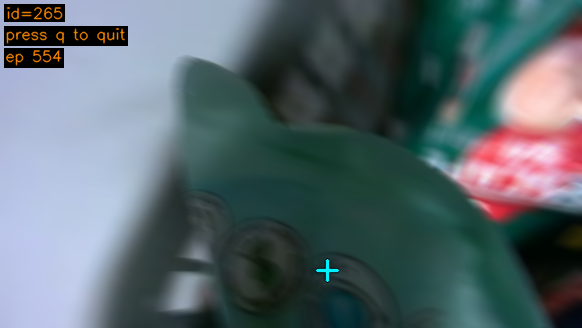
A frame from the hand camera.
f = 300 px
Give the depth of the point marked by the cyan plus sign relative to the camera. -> 68 mm
